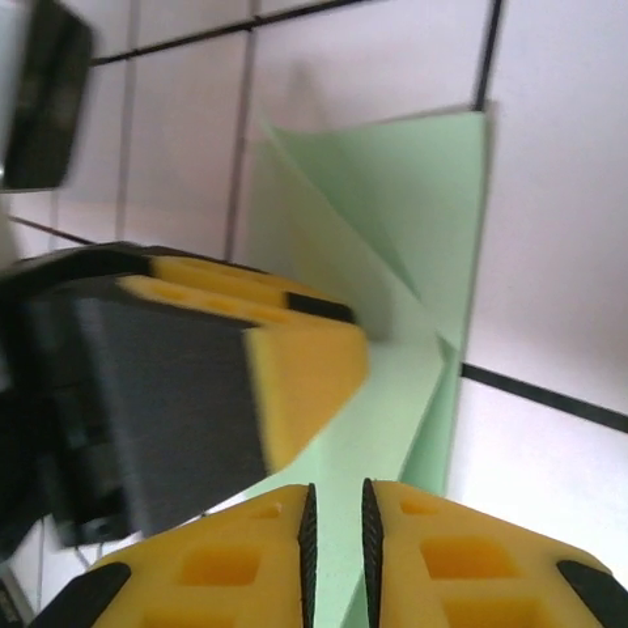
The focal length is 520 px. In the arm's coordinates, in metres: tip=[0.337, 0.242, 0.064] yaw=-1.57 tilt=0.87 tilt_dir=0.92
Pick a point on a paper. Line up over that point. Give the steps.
Paper: at (421, 196)
Going straight down, the gripper lands at: (487, 453)
Offset right in the picture ≈ -0.017 m
Offset up in the picture ≈ 0.069 m
Picture right, in the arm's axes = (cos(yaw), sin(yaw)) = (cos(-1.57), sin(-1.57)) = (0.001, -1.000)
Picture up, in the arm's axes = (-sin(yaw), cos(yaw)) = (1.000, 0.001)
Move = offset right × picture right + offset up × picture up = -0.017 × (0.001, -1.000) + 0.069 × (1.000, 0.001) = (0.069, 0.017) m
Goal = tip + move = (0.337, 0.242) + (0.069, 0.017) = (0.406, 0.259) m
Distance to move = √(0.069² + 0.017²) = 0.071 m
Lined up to begin with (within 0.02 m)? 0.071 ≥ 0.02, so no
